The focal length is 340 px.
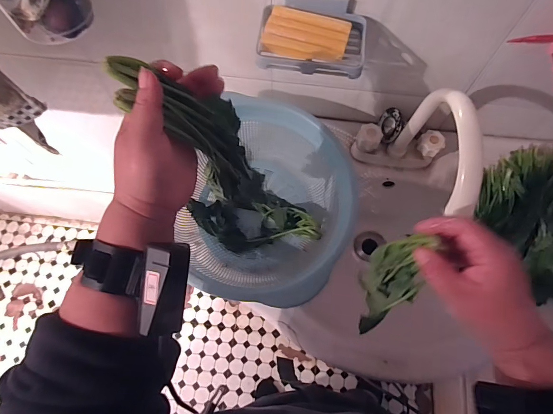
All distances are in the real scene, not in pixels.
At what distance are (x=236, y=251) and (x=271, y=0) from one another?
1.156 ft

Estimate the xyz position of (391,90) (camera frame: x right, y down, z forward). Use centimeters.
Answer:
(18.1, -18.2, 53.8)

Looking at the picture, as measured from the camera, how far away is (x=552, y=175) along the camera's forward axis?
0.525 meters

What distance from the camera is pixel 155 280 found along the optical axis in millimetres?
250

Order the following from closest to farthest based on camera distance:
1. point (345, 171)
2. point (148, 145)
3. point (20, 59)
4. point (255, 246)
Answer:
point (148, 145), point (345, 171), point (255, 246), point (20, 59)

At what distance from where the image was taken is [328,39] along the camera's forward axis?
402 mm

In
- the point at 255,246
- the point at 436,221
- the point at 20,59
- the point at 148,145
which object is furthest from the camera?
the point at 20,59

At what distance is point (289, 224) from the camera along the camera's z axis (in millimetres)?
548

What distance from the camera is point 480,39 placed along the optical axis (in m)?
0.445

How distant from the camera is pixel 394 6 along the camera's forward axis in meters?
0.417

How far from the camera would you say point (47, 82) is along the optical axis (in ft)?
2.390

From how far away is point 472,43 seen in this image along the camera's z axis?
452 mm

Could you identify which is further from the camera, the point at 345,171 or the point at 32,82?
the point at 32,82

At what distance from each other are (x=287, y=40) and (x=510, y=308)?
352mm

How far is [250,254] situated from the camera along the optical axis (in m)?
0.547

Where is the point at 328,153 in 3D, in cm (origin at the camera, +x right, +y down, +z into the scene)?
(7.8, -8.0, 51.1)

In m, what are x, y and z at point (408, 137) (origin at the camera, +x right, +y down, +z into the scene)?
(0.200, -0.106, 0.520)

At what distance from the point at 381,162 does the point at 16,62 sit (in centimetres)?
70.3

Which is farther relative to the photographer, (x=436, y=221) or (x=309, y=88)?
(x=309, y=88)

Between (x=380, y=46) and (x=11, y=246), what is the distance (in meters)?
1.567

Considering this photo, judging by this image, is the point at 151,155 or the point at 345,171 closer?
the point at 151,155

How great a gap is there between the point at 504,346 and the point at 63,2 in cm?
53.0
